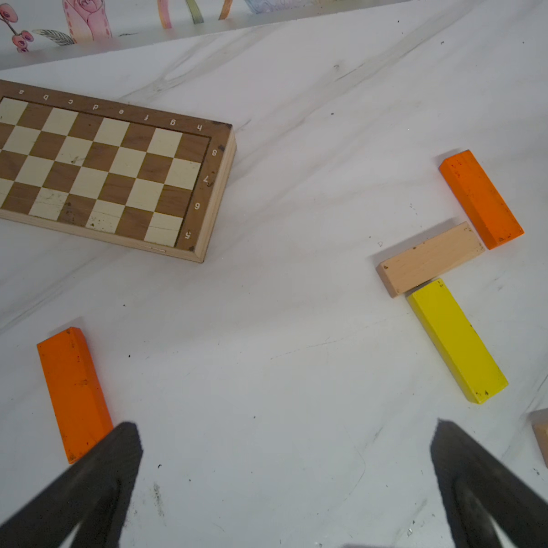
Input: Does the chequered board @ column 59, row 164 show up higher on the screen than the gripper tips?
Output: yep
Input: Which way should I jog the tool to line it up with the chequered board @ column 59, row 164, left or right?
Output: left
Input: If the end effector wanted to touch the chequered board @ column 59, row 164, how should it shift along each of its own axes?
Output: left 20.1 cm, up 4.1 cm and forward 21.7 cm
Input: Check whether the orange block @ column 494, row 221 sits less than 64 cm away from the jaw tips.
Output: yep
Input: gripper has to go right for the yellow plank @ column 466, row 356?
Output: yep
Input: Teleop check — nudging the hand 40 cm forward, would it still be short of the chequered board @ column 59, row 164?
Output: nope
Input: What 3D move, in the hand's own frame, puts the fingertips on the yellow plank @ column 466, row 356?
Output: right 13.9 cm, down 7.8 cm and forward 12.1 cm
